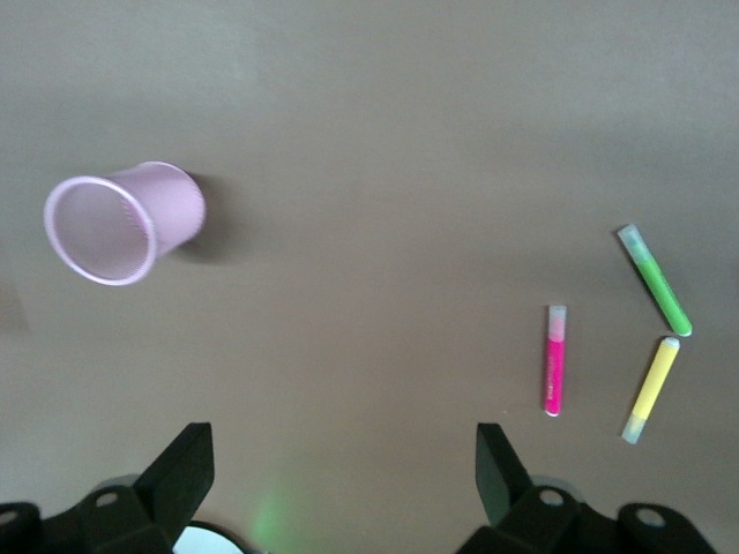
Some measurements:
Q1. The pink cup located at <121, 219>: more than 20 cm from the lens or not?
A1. Yes

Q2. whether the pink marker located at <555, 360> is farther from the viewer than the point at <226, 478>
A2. No

